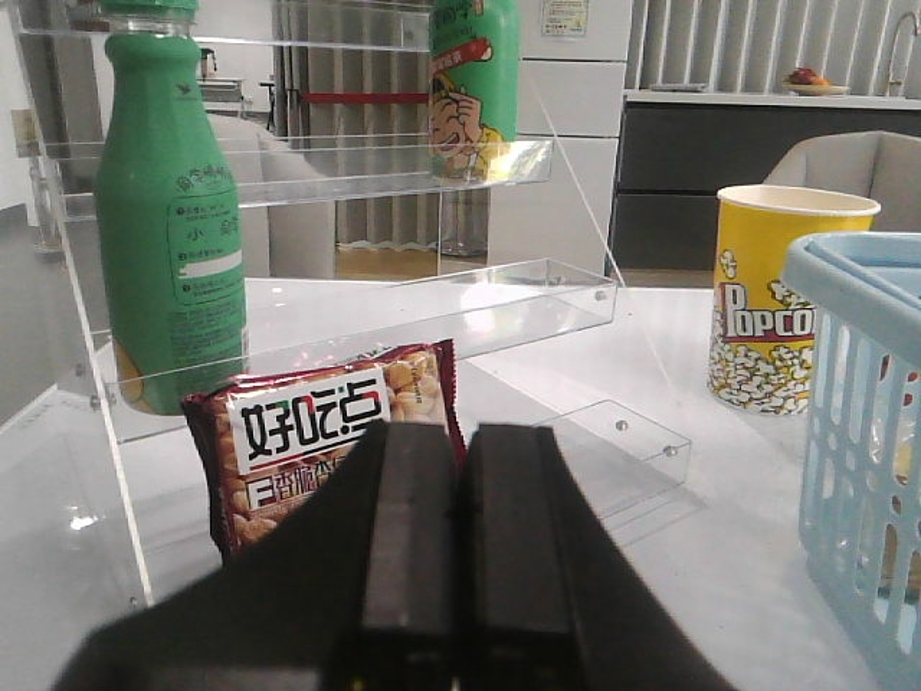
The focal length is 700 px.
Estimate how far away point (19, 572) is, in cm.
38.9
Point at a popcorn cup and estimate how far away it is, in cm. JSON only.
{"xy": [779, 308], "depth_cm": 55.5}
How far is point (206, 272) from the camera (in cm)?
34.0
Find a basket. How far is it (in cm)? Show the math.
Pixel: (864, 432)
Opposite edges: (851, 232), (851, 637)
Size in pixels = 637 - 232 = 405 px
Actual size ≈ 21.2 cm
Distance = focal length · actual size / size in pixels = 700 · 21.2 / 405 = 36.6 cm
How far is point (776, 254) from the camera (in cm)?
54.3
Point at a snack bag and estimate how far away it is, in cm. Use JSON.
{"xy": [323, 432], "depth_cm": 34.0}
